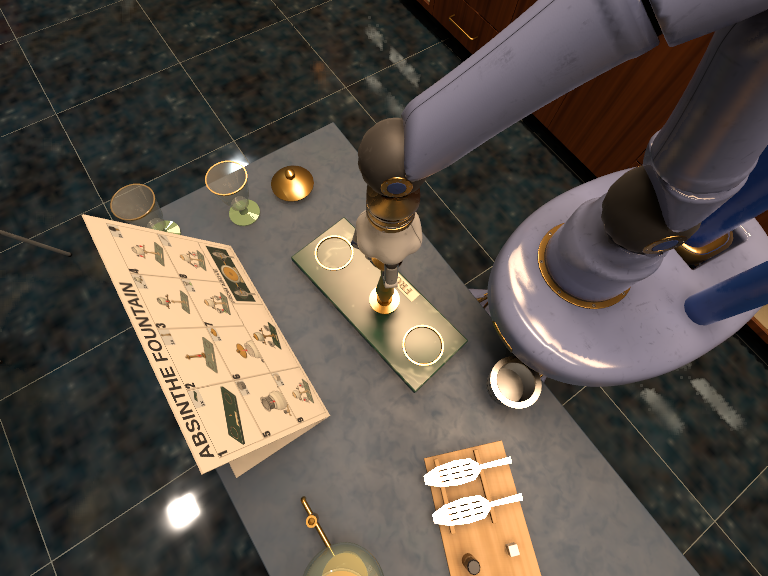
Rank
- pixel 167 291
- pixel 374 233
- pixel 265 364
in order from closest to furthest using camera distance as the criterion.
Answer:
pixel 374 233 → pixel 167 291 → pixel 265 364

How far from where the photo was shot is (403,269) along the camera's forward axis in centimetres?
87.9

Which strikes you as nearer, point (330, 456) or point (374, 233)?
point (374, 233)

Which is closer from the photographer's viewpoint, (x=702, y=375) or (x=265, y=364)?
(x=265, y=364)

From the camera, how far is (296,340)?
814mm

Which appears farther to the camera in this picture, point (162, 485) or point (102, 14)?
point (102, 14)

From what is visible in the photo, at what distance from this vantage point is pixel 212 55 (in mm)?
2131

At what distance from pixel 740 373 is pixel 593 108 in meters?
1.222

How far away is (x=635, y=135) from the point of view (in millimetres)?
1563

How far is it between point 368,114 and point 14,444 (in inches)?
77.66

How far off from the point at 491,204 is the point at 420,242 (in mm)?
1450

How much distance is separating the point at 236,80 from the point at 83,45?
2.767 feet

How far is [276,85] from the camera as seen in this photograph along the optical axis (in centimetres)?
207.4

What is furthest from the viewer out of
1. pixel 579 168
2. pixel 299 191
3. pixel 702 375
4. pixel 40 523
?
pixel 579 168

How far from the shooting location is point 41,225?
1739 mm

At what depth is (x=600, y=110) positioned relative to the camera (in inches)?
64.18

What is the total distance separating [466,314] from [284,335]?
377 mm

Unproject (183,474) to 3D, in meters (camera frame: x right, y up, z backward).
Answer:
(-0.702, -0.653, -1.417)

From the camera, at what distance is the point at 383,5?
7.617ft

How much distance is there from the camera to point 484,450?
74.6 cm

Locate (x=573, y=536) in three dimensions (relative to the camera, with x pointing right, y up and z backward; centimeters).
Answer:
(33.2, -43.5, -70.9)

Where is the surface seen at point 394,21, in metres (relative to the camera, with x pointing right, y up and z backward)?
(0.059, 1.499, -2.278)

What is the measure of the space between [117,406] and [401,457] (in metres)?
1.263
